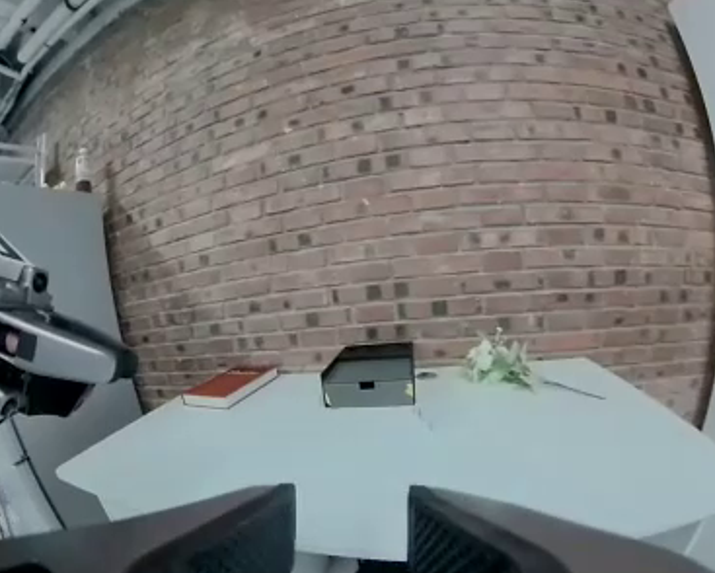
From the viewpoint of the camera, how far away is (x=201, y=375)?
38.11 inches

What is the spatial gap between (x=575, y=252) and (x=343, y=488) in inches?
32.05

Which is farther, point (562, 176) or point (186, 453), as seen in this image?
point (562, 176)

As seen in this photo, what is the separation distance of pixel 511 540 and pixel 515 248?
811 mm

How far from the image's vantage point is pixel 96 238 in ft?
2.992

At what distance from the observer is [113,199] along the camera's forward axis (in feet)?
3.324

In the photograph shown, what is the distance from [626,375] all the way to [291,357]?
3.452 ft

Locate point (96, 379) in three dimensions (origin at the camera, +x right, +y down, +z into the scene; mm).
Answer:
(-185, 56, 160)

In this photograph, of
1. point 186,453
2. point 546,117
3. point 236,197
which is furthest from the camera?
point 236,197

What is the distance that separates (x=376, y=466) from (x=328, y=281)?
562 millimetres

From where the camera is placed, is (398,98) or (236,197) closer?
(398,98)

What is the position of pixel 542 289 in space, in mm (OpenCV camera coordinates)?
(504, -8, 735)

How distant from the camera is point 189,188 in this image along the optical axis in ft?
3.059

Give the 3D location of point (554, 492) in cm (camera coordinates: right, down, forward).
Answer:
(24.7, 24.1, 26.4)

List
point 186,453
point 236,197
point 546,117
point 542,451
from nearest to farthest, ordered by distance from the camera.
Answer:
1. point 542,451
2. point 186,453
3. point 546,117
4. point 236,197

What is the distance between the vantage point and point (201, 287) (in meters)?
0.944

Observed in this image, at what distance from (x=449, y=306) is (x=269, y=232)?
56.5cm

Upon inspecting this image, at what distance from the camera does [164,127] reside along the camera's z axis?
3.097 ft

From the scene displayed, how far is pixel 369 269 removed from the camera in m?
0.829

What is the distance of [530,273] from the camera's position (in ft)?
2.431

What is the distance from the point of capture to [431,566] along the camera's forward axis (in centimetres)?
7.3

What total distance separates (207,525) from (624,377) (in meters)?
1.076
